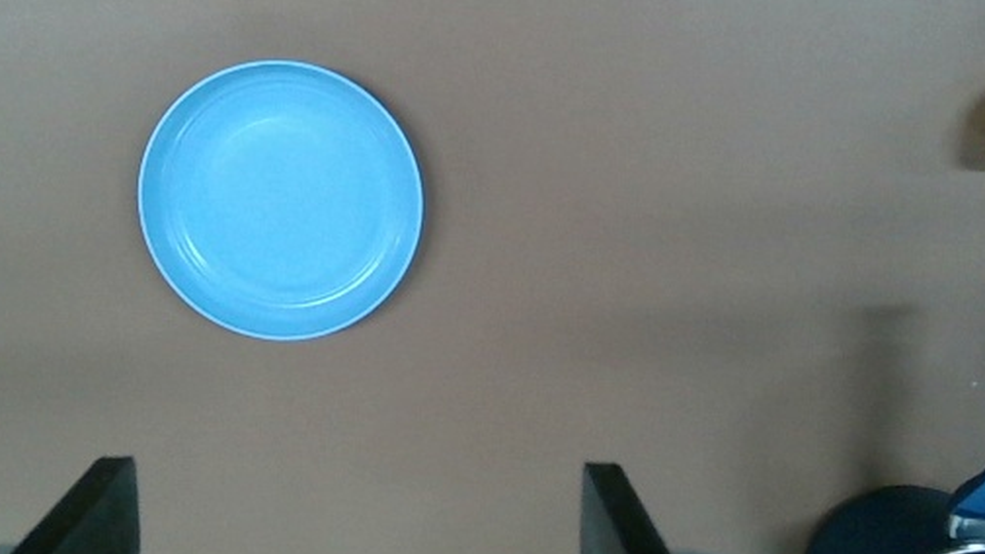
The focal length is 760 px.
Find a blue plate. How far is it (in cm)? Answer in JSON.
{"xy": [279, 178], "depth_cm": 54.4}
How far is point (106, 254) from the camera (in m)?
0.561
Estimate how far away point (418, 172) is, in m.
0.526
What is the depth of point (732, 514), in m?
0.591
